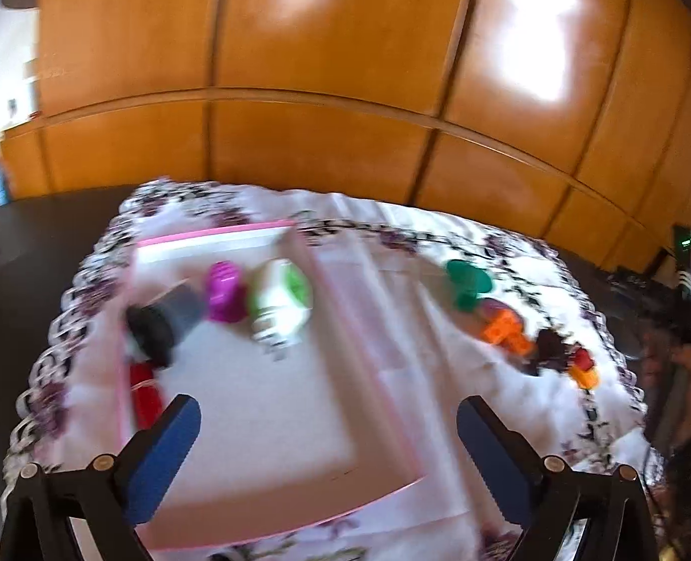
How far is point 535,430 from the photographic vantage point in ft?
0.811

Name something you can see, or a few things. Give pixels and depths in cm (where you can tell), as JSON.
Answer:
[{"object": "cloth", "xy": [431, 277], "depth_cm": 39.3}, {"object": "pink-rimmed tray", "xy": [371, 428], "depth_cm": 22.0}, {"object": "worktop", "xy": [5, 267]}]

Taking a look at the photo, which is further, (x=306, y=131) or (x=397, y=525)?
(x=306, y=131)

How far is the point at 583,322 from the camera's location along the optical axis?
418 mm

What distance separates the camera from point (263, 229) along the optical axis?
34.4cm

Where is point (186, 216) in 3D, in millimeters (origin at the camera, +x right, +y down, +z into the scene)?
(-219, -93, 381)

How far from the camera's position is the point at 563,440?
9.49 inches

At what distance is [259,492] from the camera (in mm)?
166

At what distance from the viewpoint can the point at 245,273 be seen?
31.7 cm

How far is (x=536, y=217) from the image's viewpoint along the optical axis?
2.076ft

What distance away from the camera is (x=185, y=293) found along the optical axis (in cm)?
22.7

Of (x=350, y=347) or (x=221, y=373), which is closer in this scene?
(x=221, y=373)

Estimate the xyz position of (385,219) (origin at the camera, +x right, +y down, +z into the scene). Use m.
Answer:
(0.063, -0.097, 0.476)

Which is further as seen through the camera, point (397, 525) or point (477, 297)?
point (477, 297)

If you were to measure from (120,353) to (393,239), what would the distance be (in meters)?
0.365

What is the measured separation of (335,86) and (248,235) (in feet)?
0.952

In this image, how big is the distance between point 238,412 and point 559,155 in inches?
29.61

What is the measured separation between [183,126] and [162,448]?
0.523 metres
